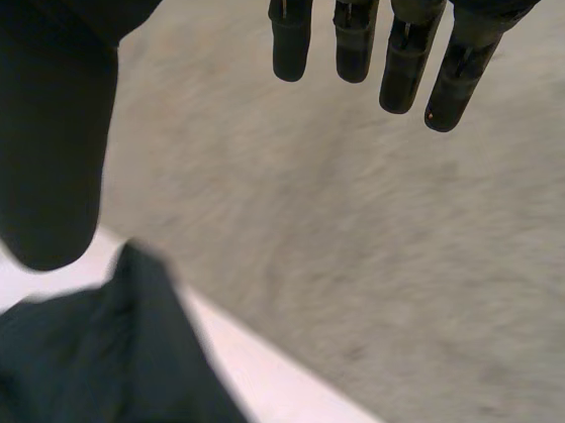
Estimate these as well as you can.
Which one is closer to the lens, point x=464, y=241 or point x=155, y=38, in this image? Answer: Point x=464, y=241.
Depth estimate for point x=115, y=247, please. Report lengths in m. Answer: Approximately 0.759 m.
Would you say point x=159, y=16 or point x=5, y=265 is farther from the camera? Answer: Point x=159, y=16.
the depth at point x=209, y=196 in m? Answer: Approximately 0.769 m.
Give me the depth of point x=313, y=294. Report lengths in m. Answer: Approximately 0.682 m.
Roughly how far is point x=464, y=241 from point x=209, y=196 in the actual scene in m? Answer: Approximately 0.453 m.
